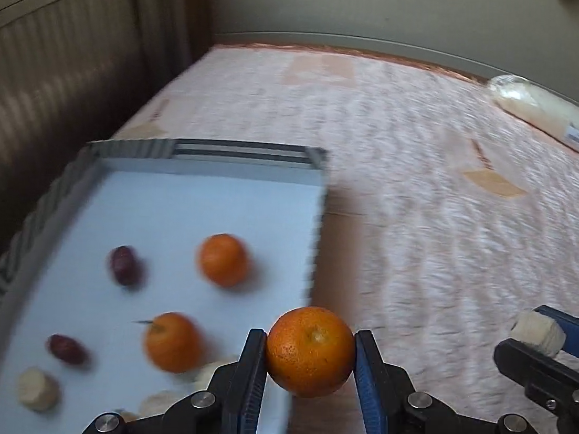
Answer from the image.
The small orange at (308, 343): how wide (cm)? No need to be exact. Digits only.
3
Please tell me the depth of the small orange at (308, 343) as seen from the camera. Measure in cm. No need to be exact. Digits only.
11
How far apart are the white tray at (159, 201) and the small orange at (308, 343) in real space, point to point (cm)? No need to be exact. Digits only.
19
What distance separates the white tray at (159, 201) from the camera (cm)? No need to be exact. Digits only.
24
